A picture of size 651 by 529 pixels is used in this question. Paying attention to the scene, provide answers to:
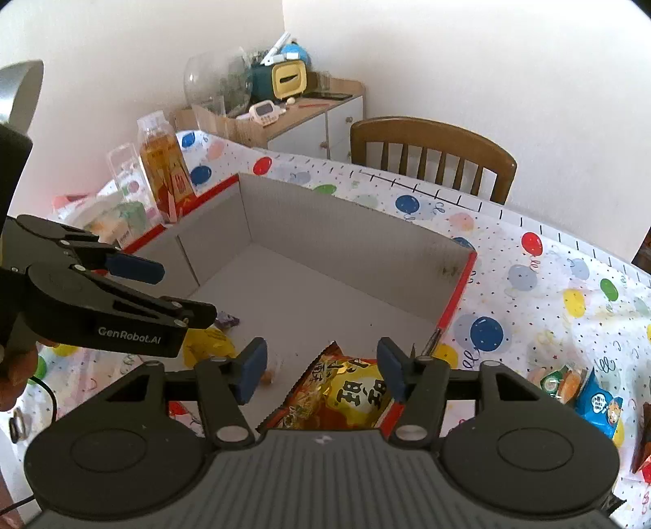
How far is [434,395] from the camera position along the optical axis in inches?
2.75

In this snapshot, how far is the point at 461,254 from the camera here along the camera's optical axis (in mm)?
226

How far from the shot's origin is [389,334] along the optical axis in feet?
0.94

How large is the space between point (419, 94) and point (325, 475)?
3.730 feet

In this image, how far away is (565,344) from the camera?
254mm

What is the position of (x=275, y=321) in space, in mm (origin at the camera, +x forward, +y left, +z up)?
(310, 48, -51)

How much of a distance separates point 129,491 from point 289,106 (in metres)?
0.97

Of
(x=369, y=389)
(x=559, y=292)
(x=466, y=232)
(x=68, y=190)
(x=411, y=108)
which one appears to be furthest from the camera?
(x=411, y=108)

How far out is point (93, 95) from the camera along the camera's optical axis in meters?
0.48

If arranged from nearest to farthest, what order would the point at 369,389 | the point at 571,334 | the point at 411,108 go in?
1. the point at 369,389
2. the point at 571,334
3. the point at 411,108

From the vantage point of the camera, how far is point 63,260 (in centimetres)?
12.4

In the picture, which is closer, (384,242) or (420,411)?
(420,411)

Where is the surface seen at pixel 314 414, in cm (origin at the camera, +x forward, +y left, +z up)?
(18.8, 0.5, -9.6)

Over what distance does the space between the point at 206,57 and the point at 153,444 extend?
2.996 ft

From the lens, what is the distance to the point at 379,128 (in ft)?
2.36

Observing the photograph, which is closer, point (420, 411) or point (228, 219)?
point (420, 411)

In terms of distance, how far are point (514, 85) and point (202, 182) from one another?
38.14 inches

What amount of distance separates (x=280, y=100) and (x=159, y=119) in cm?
60.3

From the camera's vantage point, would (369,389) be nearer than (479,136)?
Yes

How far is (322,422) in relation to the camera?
7.25 inches

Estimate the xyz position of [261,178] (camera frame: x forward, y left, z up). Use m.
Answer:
(0.320, 0.067, 0.103)

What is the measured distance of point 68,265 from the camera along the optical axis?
0.12 meters

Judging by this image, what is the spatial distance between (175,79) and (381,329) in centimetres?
85.8
